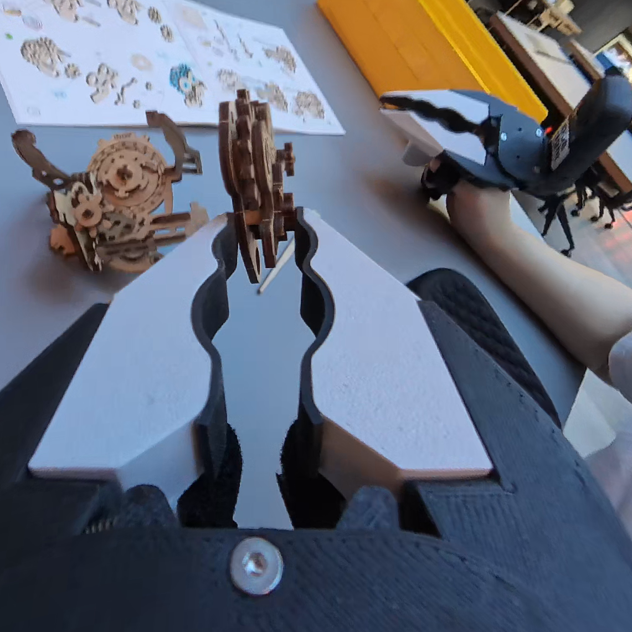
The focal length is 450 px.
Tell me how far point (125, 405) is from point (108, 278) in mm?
165

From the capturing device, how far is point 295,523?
237mm

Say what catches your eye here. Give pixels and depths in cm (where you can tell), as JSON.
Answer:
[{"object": "thin stick", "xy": [276, 270]}, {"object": "dark wooden gear assembly", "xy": [256, 161], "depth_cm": 12.1}]

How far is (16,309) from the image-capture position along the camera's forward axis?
0.598 ft

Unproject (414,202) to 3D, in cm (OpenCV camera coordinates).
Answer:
(10.0, -12.4, 47.2)

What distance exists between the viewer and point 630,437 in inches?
14.72

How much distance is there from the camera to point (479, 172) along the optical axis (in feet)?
1.285

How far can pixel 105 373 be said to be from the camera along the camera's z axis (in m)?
0.078

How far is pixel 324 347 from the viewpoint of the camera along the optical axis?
8.6 centimetres

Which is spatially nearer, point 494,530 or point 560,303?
point 494,530

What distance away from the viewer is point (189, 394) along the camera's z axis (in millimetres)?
75

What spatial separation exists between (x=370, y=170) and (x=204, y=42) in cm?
19.6

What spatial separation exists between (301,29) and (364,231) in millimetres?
281

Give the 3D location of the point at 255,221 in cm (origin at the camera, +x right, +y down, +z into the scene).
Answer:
(-1.9, -2.9, 13.1)

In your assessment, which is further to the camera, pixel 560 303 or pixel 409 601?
pixel 560 303

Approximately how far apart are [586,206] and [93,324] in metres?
5.116

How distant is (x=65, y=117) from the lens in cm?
23.0
